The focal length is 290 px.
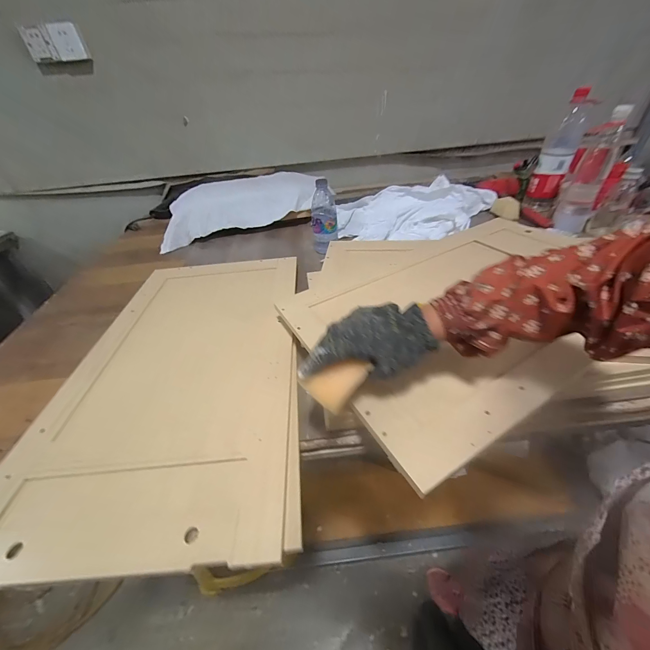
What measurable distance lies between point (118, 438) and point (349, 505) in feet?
3.108

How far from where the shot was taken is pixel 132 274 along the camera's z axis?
81.1 cm

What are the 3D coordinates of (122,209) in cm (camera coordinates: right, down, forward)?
(-88.9, -51.0, 125.6)

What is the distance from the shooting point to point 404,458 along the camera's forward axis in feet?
1.003

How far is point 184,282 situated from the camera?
0.701 metres

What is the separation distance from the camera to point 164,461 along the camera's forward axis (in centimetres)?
36.9

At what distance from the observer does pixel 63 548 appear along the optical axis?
30.1cm

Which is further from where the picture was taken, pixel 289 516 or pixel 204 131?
pixel 204 131

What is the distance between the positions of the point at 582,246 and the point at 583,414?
0.958 feet

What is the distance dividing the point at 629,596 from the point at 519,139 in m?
1.515

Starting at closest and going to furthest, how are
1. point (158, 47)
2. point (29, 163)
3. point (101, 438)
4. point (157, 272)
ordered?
1. point (101, 438)
2. point (157, 272)
3. point (158, 47)
4. point (29, 163)

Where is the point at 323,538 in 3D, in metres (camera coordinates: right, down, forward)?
(-0.005, 0.740, 0.988)

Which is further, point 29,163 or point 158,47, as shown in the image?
point 29,163

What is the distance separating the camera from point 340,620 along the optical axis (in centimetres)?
85.2

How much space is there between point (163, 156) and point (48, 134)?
15.35 inches

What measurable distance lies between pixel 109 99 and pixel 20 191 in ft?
1.848

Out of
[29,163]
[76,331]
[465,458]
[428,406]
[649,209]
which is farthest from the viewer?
[29,163]

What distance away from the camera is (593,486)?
97.1 cm

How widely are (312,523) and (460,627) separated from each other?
0.860 m

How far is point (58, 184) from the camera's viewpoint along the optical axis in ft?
3.951

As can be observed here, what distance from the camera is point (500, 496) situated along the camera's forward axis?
1042 millimetres

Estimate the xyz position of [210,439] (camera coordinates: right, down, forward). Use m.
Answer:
(-0.155, 0.157, 0.389)

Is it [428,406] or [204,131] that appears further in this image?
[204,131]
